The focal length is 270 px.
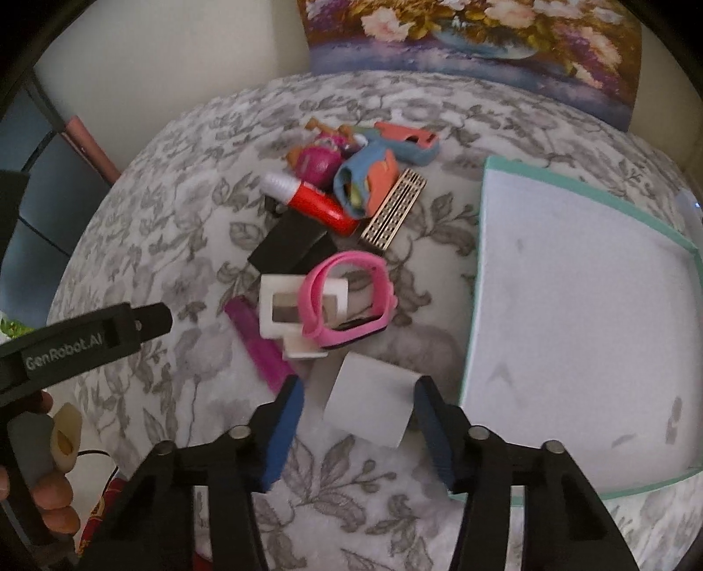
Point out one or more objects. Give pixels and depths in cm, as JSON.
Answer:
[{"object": "teal-rimmed white tray", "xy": [578, 329], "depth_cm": 13.7}, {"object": "white rectangular block", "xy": [369, 402], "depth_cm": 12.7}]

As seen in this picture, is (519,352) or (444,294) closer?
(519,352)

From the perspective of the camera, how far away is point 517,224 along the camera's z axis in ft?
0.568

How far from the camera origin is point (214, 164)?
29.2 cm

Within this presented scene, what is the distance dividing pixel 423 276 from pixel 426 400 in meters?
0.097

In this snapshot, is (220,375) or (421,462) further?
(220,375)

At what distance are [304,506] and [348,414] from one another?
0.076 metres

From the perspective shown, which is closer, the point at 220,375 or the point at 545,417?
the point at 545,417

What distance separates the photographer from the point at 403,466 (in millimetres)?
134

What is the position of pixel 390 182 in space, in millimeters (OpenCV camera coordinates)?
(26, -96, 187)

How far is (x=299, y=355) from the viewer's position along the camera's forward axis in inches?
5.49

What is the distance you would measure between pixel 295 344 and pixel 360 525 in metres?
0.118

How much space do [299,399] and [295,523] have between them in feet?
0.325

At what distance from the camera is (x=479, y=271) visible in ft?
0.450

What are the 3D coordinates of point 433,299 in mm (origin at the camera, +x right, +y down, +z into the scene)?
(50, -7, 169)

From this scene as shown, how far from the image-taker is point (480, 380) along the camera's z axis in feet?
0.469

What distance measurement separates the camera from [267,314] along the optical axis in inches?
5.63

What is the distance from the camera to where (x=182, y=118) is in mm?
466
